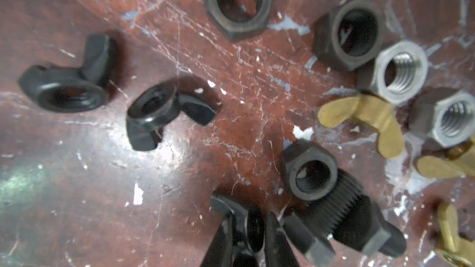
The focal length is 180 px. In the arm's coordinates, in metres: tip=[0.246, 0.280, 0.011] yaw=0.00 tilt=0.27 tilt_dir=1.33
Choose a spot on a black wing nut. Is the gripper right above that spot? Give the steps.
Black wing nut: pixel (254, 230)
Spot straight below the gripper: (244, 220)
Offset right in the picture: about 0.004 m
Offset up in the picture: about -0.001 m
Picture right, in the arm's axes = (cos(yaw), sin(yaw)) = (cos(0.00), sin(0.00)) = (1.000, 0.000)
Picture up, in the arm's axes = (-sin(yaw), cos(yaw)) = (0.000, 1.000)
Move = offset right * picture right + offset up * picture up = 0.004 * (1.000, 0.000) + (-0.001) * (0.000, 1.000) = (0.004, -0.001) m
Target = tip + move = (0.246, 0.280) + (0.004, -0.001) = (0.250, 0.279) m
Distance to move = sqrt(0.004^2 + (-0.001)^2) = 0.004 m
Lined up (within 0.02 m)? 0.004 < 0.02, so yes
